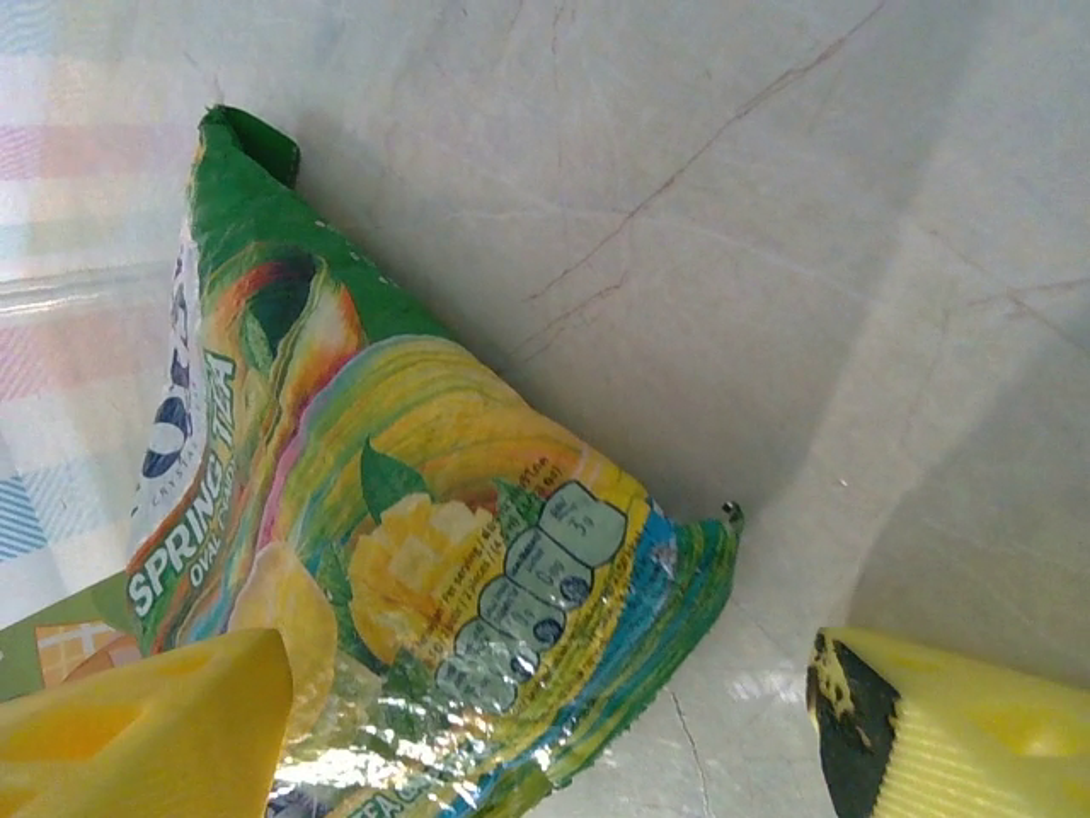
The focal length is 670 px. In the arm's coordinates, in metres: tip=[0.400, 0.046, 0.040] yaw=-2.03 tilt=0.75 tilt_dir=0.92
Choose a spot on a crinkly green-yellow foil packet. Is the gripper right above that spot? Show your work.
Crinkly green-yellow foil packet: at (443, 512)
Spot straight below the gripper: (549, 662)
Gap right in the picture ~ -0.017 m
Gap up in the picture ~ 0.019 m
Picture right, in the arm's axes = (cos(yaw), sin(yaw)) = (cos(-2.03), sin(-2.03)) = (-0.443, -0.896)
Picture up, in the arm's axes = (-sin(yaw), cos(yaw)) = (0.896, -0.443)
Move = gap right * picture right + gap up * picture up = -0.017 * (-0.443, -0.896) + 0.019 * (0.896, -0.443) = (0.025, 0.007) m
Goal = tip + move = (0.400, 0.046) + (0.025, 0.007) = (0.425, 0.053) m
Length of the move = sqrt(0.025**2 + 0.007**2) = 0.026 m
Lined up (within 0.02 m)? 0.026 >= 0.02, so no
